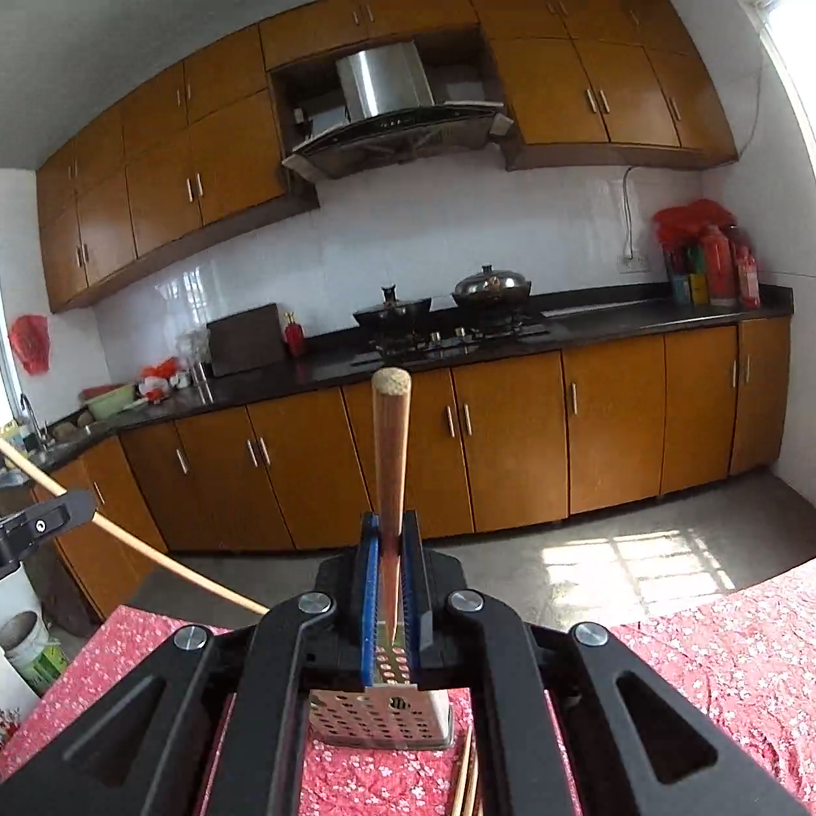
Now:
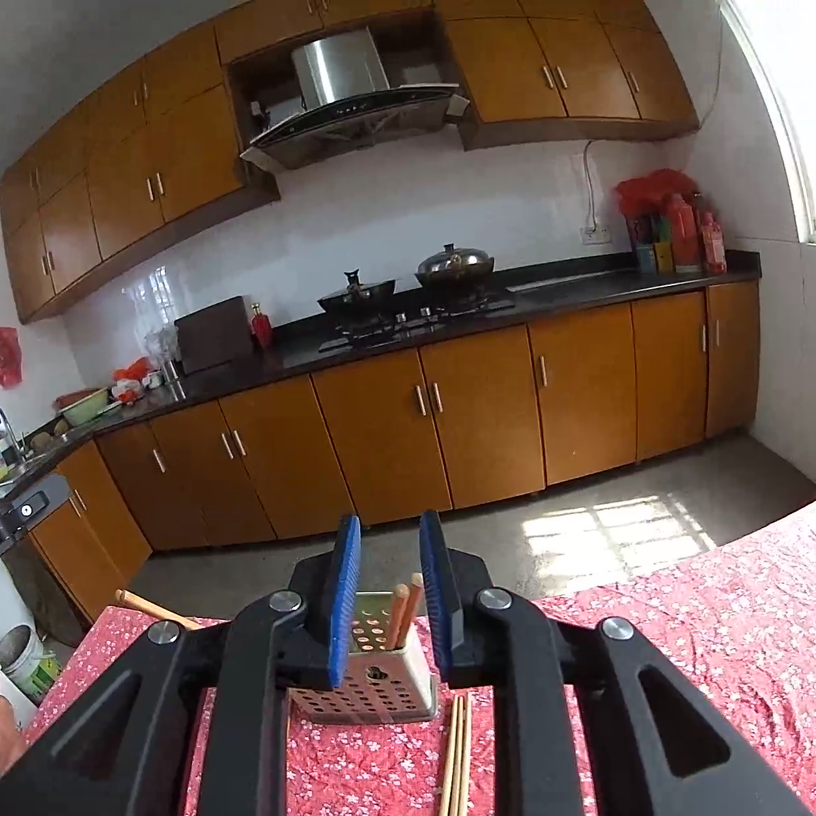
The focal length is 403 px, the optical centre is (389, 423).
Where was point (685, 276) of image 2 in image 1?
[719, 310]
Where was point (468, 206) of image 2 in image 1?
[507, 227]
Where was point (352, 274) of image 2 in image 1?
[389, 290]
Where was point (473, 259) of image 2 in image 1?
[510, 282]
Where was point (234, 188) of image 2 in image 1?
[274, 195]
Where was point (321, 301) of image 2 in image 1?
[356, 315]
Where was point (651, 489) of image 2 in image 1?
[673, 523]
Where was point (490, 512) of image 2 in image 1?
[511, 537]
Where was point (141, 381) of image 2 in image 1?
[169, 381]
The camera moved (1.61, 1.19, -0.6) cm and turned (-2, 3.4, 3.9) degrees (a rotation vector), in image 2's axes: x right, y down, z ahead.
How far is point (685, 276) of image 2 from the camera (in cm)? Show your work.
In image 1: (719, 310)
Lens distortion: too large to triangulate
Depth ≈ 121.9 cm
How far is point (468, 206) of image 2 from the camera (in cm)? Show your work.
In image 1: (507, 227)
Lens distortion: too large to triangulate
Depth ≈ 160.4 cm
